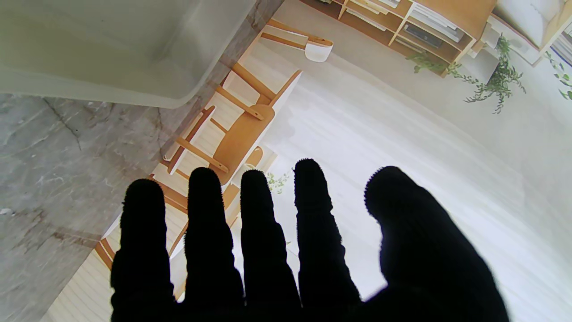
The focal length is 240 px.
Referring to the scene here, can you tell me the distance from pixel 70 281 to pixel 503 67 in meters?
0.88

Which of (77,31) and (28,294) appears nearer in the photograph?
(77,31)

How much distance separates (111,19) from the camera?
16.5 centimetres

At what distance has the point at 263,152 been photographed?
0.45 meters

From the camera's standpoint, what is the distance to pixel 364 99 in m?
0.45

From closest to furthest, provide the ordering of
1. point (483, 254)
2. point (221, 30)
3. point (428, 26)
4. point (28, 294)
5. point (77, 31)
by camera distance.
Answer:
point (77, 31) → point (221, 30) → point (28, 294) → point (483, 254) → point (428, 26)

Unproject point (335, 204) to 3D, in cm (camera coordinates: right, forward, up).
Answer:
(9.7, 42.5, -7.2)

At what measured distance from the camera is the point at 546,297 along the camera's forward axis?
39.9 centimetres

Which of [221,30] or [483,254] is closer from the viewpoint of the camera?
[221,30]

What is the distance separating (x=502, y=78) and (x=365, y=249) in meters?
0.41

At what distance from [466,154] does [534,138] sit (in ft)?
0.48

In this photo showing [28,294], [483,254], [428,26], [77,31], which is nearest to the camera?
[77,31]

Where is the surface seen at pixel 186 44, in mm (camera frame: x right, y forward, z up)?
(-93, 241, 117)

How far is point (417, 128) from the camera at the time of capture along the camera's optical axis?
0.43 m

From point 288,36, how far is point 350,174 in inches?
11.60

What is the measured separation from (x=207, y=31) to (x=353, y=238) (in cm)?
37.0

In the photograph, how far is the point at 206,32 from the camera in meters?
0.24

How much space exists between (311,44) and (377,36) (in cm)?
12.6

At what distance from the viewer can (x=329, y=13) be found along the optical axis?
482 mm

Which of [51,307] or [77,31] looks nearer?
[77,31]

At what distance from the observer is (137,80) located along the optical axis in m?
0.19

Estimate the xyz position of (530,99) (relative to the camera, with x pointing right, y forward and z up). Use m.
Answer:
(0.477, 0.456, 0.121)

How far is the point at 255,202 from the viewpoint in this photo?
0.394 ft
